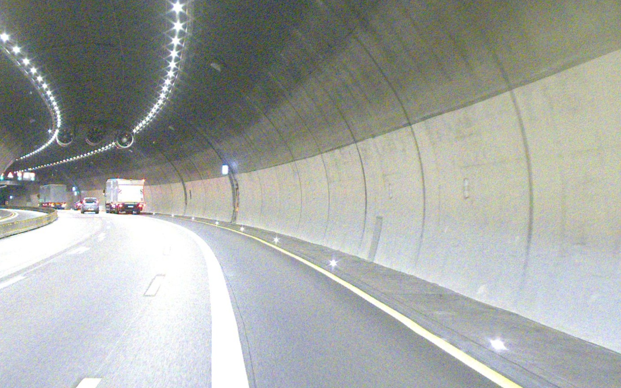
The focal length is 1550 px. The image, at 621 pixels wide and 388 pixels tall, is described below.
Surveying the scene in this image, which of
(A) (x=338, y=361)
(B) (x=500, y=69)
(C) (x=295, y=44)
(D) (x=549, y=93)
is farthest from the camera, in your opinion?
(C) (x=295, y=44)

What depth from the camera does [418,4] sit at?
950 inches

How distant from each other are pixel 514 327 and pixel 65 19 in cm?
3986

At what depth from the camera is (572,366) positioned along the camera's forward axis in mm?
14585

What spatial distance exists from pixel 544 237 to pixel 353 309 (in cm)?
308

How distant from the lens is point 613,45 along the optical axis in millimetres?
15849

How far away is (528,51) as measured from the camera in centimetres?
1958

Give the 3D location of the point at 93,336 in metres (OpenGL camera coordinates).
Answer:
(-2.44, -1.59, -17.34)

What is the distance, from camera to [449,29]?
23.5 m

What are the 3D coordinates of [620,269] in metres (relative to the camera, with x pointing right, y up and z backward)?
(3.29, -0.79, -16.55)

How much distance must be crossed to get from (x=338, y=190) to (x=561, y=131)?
33194mm

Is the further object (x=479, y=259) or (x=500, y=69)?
(x=479, y=259)

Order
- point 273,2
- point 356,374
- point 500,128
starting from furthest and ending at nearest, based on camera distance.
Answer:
point 273,2, point 500,128, point 356,374

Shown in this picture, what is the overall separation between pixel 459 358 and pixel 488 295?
8.38 meters

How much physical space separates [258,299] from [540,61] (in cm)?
721

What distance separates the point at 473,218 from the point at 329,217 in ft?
94.6

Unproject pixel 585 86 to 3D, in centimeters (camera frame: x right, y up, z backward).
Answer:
(308, 120, -1752)

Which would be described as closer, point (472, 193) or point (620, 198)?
point (620, 198)

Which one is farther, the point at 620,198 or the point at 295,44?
the point at 295,44

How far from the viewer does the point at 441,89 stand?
27063 millimetres

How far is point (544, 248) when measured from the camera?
2071cm

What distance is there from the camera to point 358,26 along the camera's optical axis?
30.7 m

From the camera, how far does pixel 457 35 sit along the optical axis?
23.3 m
